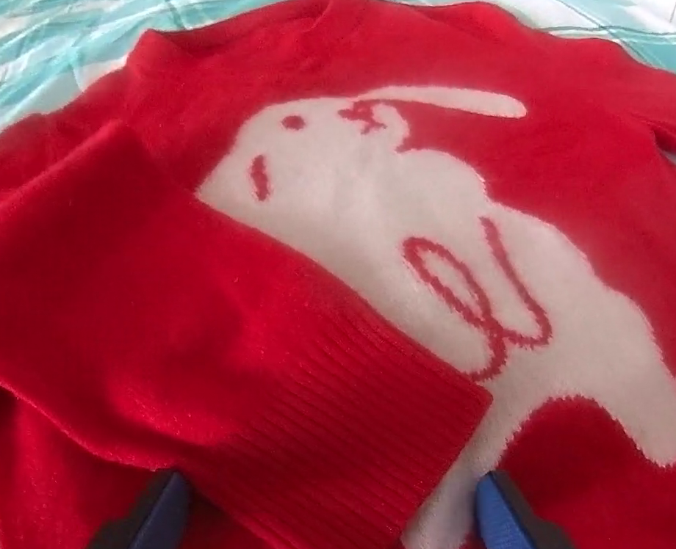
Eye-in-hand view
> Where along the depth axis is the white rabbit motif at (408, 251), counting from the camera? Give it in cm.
15.2 centimeters.
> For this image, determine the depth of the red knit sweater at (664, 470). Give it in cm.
About 9.7 centimeters from the camera.
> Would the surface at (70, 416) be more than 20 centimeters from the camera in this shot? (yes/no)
No
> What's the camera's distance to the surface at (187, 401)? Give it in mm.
I'd estimate 110 millimeters.
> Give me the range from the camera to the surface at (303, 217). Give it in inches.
Around 6.4 inches.
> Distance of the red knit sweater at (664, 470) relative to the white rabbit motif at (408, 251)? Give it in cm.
About 10.9 centimeters, straight-line.
